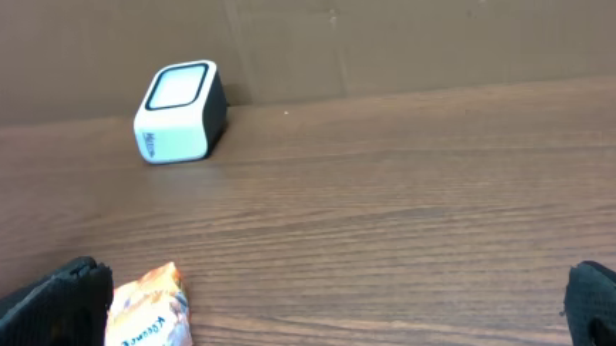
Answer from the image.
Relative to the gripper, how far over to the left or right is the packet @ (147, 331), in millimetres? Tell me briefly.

Just about 130 mm left.

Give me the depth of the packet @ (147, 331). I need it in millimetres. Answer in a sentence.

The depth is 295 mm.

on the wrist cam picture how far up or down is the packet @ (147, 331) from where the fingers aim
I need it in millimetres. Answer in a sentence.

It's 179 mm down.

